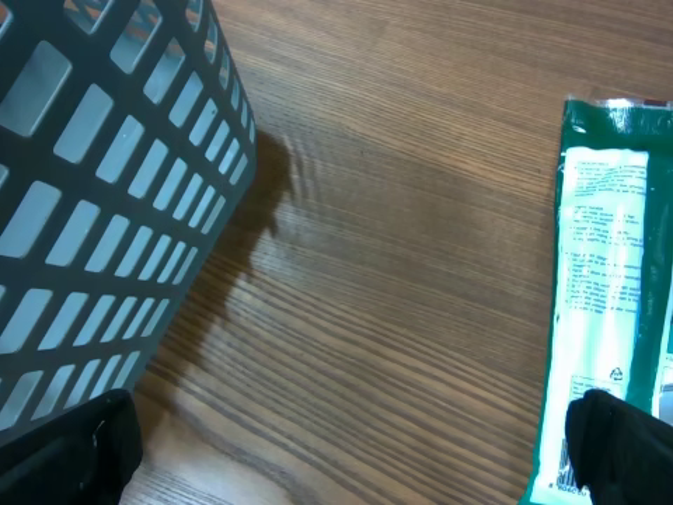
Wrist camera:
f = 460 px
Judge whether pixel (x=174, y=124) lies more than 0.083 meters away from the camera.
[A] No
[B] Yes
B
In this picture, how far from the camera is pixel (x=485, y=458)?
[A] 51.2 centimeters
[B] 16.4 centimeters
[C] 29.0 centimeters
C
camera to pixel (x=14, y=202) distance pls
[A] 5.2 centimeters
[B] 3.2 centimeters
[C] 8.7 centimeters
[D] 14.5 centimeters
D
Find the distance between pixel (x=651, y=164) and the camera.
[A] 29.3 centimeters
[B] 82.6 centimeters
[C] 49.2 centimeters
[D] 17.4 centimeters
A
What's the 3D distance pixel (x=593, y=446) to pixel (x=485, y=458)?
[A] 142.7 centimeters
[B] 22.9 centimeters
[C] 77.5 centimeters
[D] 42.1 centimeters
B
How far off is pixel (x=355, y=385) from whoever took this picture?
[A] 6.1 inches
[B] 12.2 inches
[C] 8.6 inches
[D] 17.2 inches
B
